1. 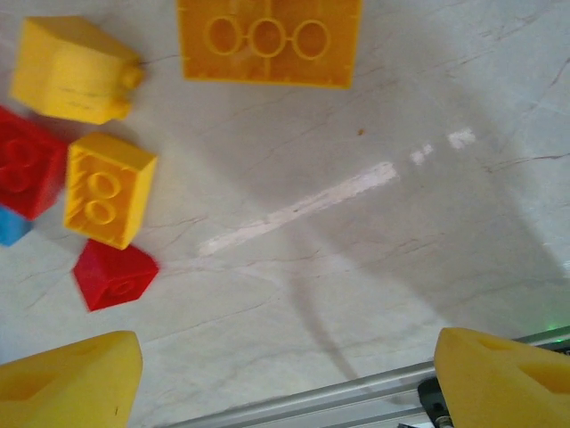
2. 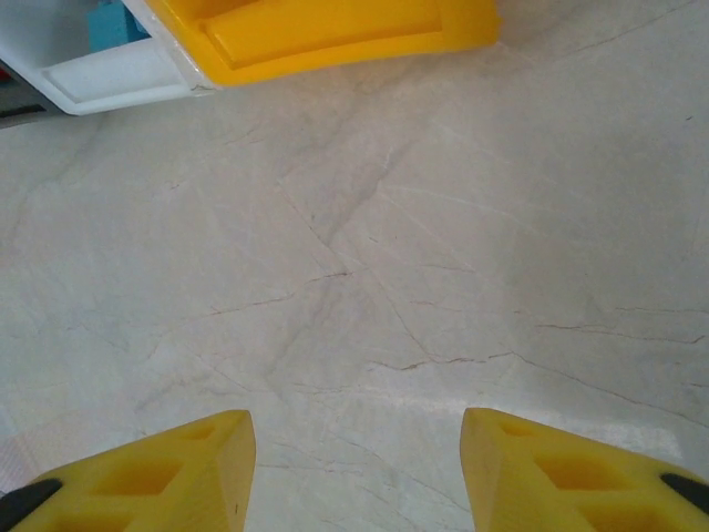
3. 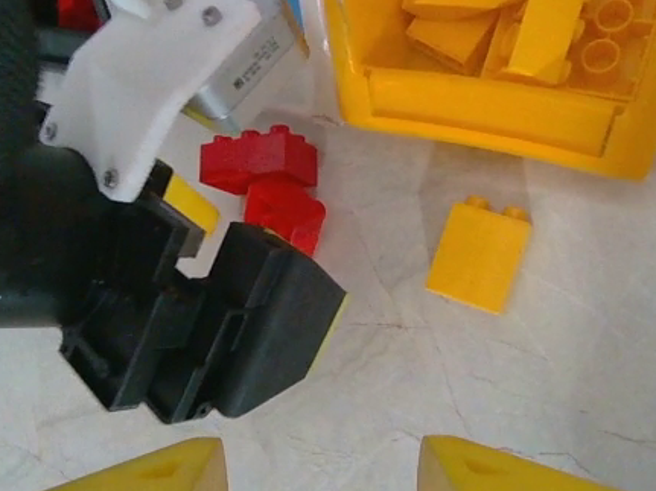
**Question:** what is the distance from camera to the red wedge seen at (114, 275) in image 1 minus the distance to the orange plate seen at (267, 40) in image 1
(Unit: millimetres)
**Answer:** About 59 mm

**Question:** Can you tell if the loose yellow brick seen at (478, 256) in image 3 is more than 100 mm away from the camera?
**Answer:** Yes

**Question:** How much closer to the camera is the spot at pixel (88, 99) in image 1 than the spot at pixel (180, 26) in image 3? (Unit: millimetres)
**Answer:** 34 mm

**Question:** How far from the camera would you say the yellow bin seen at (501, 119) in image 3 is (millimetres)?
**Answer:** About 221 mm

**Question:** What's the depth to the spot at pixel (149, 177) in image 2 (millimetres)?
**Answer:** About 273 mm

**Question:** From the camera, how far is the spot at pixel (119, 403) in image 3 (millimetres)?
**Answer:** About 174 mm

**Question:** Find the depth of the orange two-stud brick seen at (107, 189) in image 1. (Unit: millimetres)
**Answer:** About 163 mm

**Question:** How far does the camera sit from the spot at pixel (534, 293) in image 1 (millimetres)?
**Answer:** About 198 mm

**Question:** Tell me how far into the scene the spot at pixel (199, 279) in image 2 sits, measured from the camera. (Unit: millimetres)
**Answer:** About 266 mm

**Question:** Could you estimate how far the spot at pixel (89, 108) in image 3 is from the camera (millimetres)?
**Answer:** About 180 mm

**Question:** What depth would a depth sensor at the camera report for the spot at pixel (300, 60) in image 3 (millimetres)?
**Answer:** About 211 mm

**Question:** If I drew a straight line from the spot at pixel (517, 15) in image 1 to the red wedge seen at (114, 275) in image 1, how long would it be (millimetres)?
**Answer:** About 216 mm

